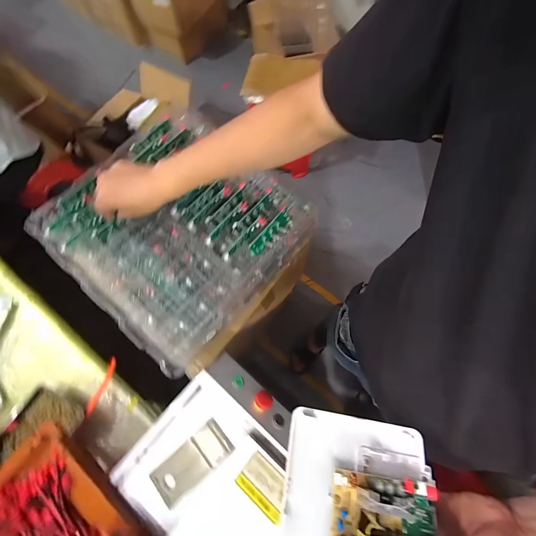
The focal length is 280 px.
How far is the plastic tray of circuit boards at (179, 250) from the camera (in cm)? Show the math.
Edges: (118, 147), (273, 310)
Actual size ≈ 43.1 cm
Apparent size = √((273 - 118)² + (310 - 147)²) = 225 px
Depth = focal length · actual size / apparent size = 280 · 43.1 / 225 = 53.6 cm
